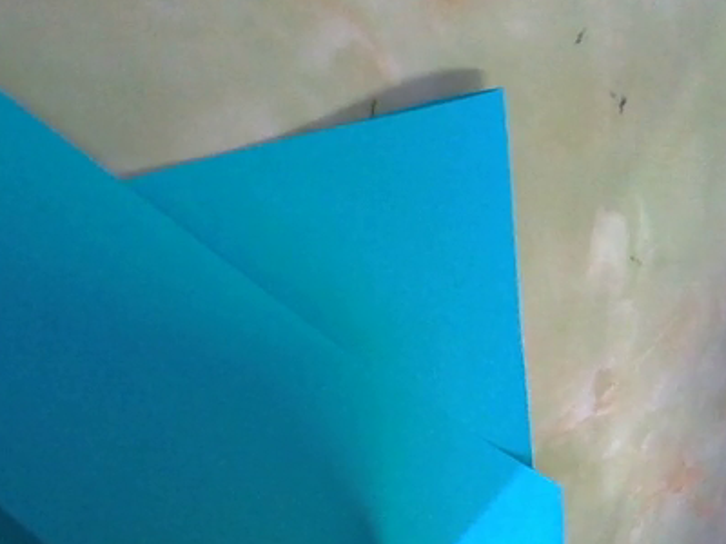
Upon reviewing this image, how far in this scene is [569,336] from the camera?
0.388 feet

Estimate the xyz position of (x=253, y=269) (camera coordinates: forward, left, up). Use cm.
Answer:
(7.2, 1.1, 0.0)

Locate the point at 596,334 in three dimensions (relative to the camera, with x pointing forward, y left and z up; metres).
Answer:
(0.125, -0.041, -0.011)

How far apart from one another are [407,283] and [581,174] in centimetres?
4.5

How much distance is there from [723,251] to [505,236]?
8.9 centimetres

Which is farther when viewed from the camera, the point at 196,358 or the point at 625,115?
the point at 625,115

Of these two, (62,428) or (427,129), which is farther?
(427,129)

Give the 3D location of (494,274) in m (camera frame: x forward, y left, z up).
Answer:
(0.096, -0.018, 0.000)

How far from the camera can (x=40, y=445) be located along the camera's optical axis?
0.196 feet

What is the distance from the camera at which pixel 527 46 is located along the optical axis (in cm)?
10.1

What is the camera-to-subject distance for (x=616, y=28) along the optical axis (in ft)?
0.38

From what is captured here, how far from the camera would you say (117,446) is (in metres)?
0.06

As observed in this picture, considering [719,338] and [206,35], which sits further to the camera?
[719,338]

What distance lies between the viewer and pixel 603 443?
0.433 ft

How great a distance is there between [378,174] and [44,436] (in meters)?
0.04

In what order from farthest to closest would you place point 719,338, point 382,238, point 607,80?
point 719,338 > point 607,80 > point 382,238

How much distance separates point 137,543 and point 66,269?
2.7 centimetres

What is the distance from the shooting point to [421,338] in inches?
3.47

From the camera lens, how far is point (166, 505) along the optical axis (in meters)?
0.07

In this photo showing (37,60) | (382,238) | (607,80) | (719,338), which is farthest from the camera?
(719,338)

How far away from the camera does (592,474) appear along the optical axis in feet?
0.43

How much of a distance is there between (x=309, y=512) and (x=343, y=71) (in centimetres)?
4.9
